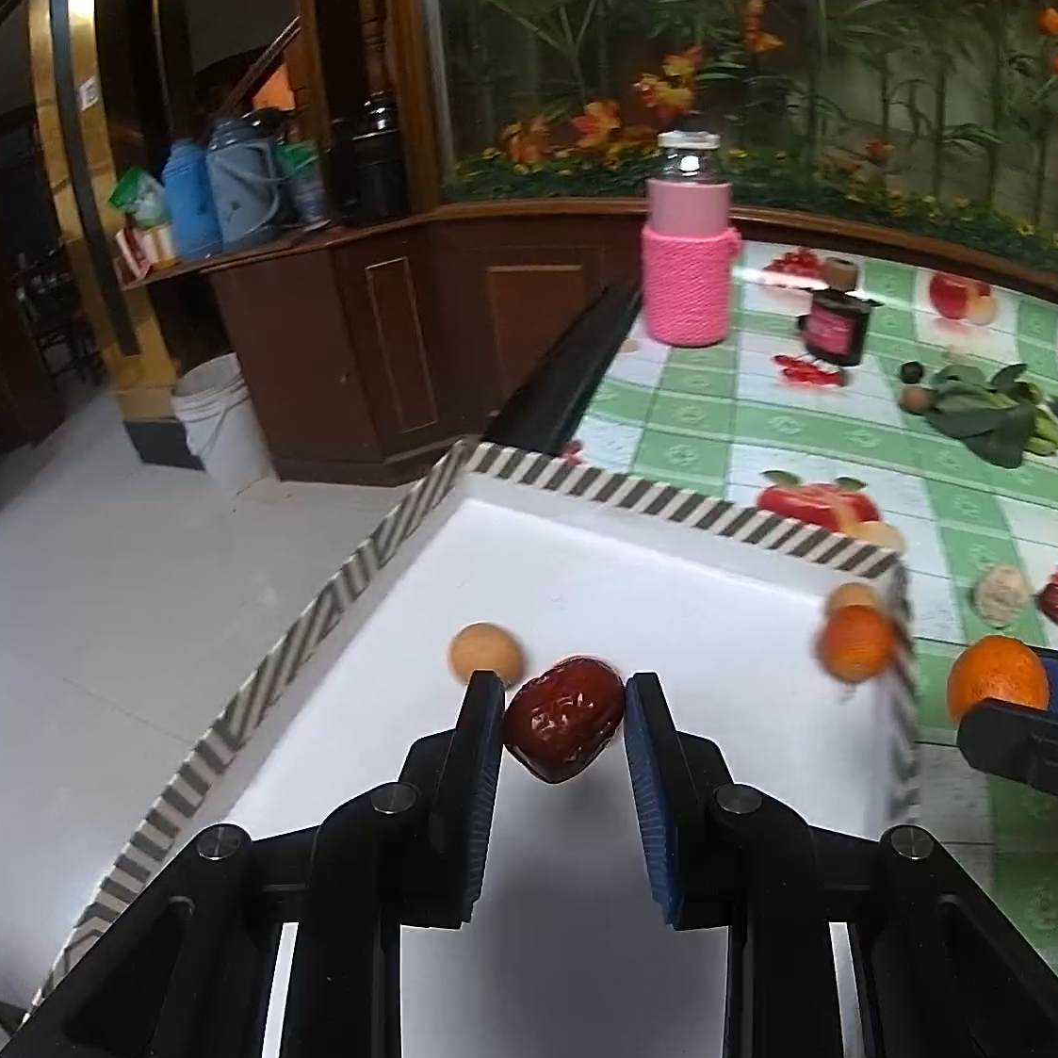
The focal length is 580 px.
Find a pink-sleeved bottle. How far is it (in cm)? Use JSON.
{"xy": [687, 259], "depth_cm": 41.5}
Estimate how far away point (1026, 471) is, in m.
0.333
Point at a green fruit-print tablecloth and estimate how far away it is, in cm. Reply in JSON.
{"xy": [992, 523], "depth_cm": 29.6}
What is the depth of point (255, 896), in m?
0.062
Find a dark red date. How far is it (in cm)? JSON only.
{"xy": [564, 730], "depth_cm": 11.1}
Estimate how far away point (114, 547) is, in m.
1.509
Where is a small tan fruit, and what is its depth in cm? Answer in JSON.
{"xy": [484, 652], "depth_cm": 21.0}
